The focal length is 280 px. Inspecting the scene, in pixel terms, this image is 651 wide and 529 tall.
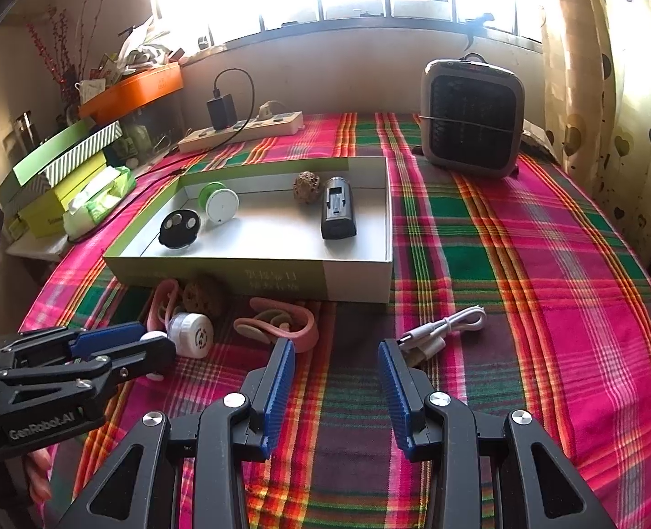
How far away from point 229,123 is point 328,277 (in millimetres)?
460

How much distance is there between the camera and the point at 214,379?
14.6 centimetres

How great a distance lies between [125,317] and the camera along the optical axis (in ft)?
0.62

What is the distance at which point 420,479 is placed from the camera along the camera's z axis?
95mm

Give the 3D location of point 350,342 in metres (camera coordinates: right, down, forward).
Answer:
(0.014, 0.045, 0.155)

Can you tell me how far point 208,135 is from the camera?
1.538ft

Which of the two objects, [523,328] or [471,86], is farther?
[471,86]

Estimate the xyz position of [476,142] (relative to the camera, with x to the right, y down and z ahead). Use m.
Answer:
(0.160, -0.133, 0.249)

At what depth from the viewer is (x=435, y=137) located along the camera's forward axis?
0.27 m

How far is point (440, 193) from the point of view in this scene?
25.9cm

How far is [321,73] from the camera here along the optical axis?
501 millimetres

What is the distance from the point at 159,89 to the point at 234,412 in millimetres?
679

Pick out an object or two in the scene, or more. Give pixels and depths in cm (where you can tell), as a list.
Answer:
- grey heater (472,121): 23.7 cm
- tissue pack (99,194): 32.7 cm
- power strip (245,130): 45.1 cm
- white cable (445,326)

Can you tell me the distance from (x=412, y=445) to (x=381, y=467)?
61mm

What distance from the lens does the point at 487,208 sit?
9.18 inches

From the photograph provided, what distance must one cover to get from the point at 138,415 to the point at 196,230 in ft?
0.54

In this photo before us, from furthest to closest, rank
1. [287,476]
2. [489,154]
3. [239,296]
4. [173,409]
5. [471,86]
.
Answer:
[489,154] → [471,86] → [239,296] → [173,409] → [287,476]

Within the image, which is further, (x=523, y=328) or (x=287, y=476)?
(x=523, y=328)
